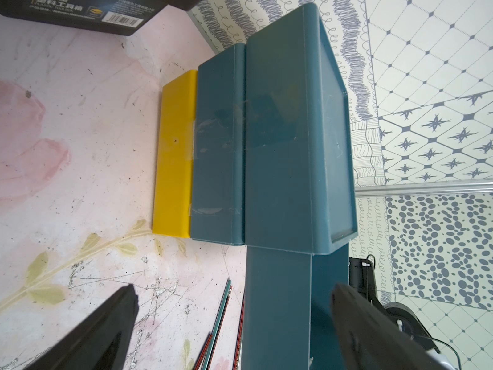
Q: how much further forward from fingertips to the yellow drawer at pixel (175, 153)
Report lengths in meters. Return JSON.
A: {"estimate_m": 0.188}
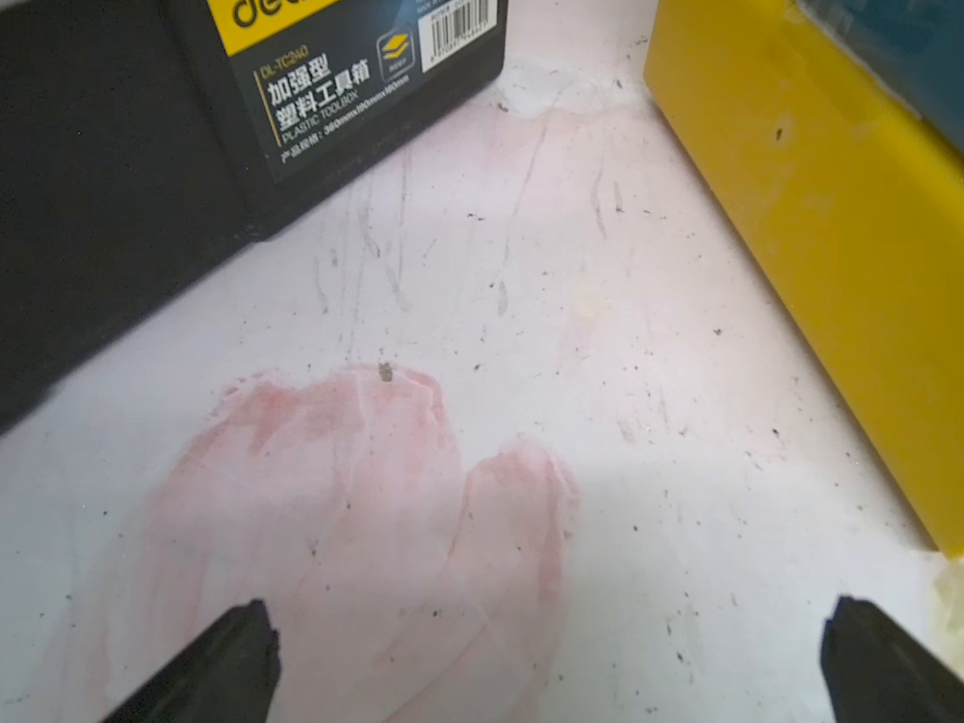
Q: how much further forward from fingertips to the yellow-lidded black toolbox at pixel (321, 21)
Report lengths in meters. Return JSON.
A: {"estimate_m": 0.120}
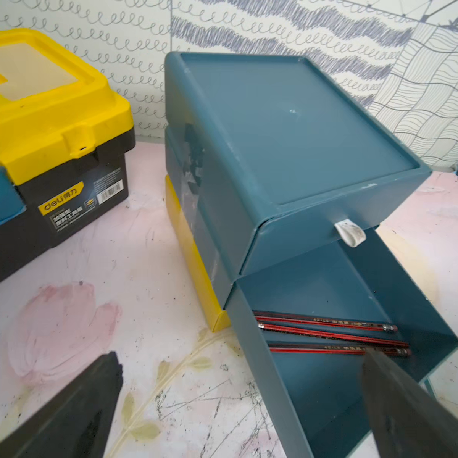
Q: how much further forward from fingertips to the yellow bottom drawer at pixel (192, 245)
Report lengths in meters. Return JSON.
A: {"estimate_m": 0.203}
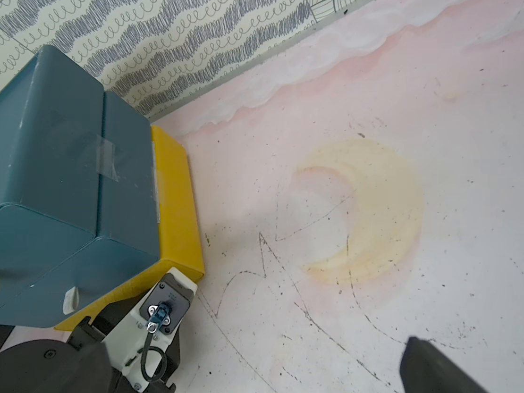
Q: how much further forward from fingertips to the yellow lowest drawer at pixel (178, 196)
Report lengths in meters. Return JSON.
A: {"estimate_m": 0.297}
